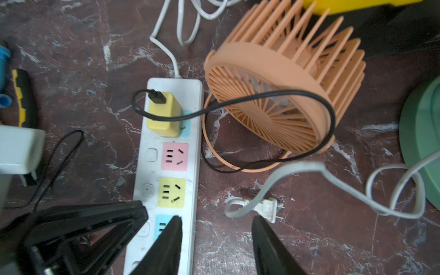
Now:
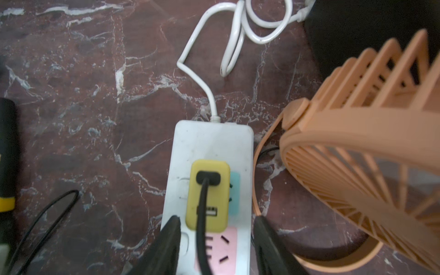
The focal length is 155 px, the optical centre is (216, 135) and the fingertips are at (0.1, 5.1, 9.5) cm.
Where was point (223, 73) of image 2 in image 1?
[180, 42]
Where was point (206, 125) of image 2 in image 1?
[169, 80]
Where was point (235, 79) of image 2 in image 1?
[195, 49]
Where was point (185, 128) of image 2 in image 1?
[154, 82]
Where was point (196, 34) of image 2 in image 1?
[164, 13]
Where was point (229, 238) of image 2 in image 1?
[183, 150]
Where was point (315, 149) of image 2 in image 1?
[218, 70]
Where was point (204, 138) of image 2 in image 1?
[168, 89]
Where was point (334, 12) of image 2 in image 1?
out of view
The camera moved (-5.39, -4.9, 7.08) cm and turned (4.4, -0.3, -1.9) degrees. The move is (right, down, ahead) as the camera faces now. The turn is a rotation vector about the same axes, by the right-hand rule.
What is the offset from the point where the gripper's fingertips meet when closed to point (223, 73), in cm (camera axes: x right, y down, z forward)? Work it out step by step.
Same point in image 1: (180, 42)
Lens distortion: small
Corrected for the turn = (180, 42) rotated by (-4.4, 0.3, 1.9) degrees = (185, 57)
Shift in x = 185 - 223 = -38 px
Pixels from centre = 185 - 216 = -31 px
Depth = (focal length * move right - pixels from centre * move ahead) / shift = (155 * (-5.39) - (-31) * 7.08) / (-38) = (-835.45 - (-219.48)) / (-38) = -615.97 / (-38) = 16.2 cm
Right of the camera ≈ 0.7 cm
Down from the camera ≈ -6.1 cm
Offset = (right, down, depth) - fingertips = (0.7, -6.1, 16.2) - (0.1, 5.1, 9.5) = (0.6, -11.2, 6.7) cm
Between the fingers? no
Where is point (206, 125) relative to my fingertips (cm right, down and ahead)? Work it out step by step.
Same point in image 1: (169, 80)
Lens distortion: small
Corrected for the turn = (169, 80) rotated by (-4.4, 0.3, 1.9) degrees = (173, 92)
Shift in x = 173 - 206 = -33 px
Pixels from centre = 173 - 216 = -43 px
Depth = (focal length * move right - pixels from centre * move ahead) / shift = (155 * (-5.39) - (-43) * 7.08) / (-33) = (-835.45 - (-304.44)) / (-33) = -531.01 / (-33) = 16.1 cm
Right of the camera = (x - centre x) * depth / focal length = (206 - 216) * 16.1 / 155 = -1.0 cm
Down from the camera = (y - centre y) * depth / focal length = (125 - 135) * 16.1 / 155 = -1.0 cm
Offset = (right, down, depth) - fingertips = (-1.0, -1.0, 16.1) - (0.1, 5.1, 9.5) = (-1.1, -6.1, 6.6) cm
Between the fingers? no
